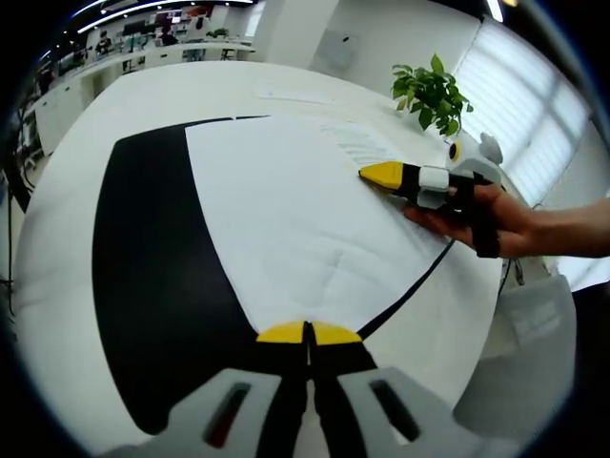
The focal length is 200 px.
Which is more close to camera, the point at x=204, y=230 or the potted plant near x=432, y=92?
The point at x=204, y=230.

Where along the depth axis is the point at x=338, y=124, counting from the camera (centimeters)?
The depth is 34.1 cm.

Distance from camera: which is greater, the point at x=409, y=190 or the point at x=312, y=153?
the point at x=312, y=153

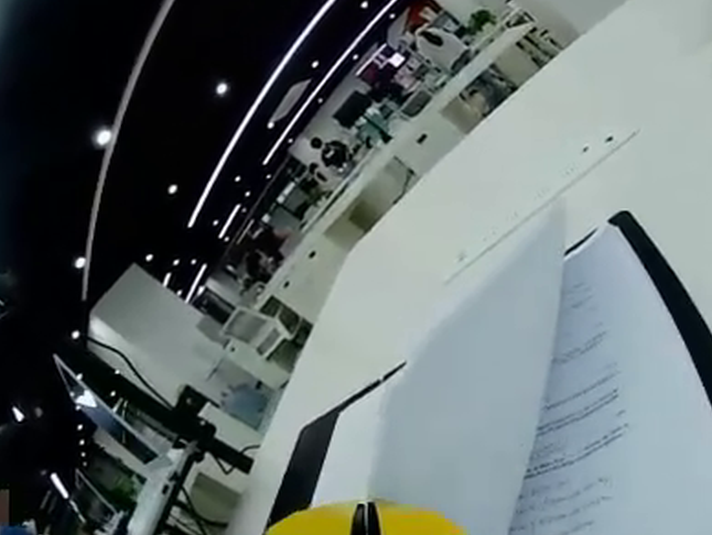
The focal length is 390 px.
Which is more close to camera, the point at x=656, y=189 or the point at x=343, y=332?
The point at x=656, y=189.

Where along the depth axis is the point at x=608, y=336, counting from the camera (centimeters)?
The depth is 18.7 cm.

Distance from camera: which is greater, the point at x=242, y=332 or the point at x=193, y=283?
the point at x=193, y=283

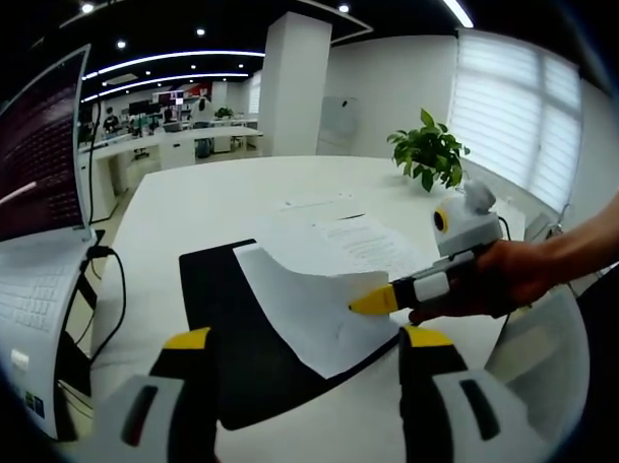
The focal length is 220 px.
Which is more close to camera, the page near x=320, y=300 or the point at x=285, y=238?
The page near x=320, y=300.

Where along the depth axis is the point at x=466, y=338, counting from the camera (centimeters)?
The depth is 25.3 cm.

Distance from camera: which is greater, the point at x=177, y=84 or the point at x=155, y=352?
the point at x=177, y=84

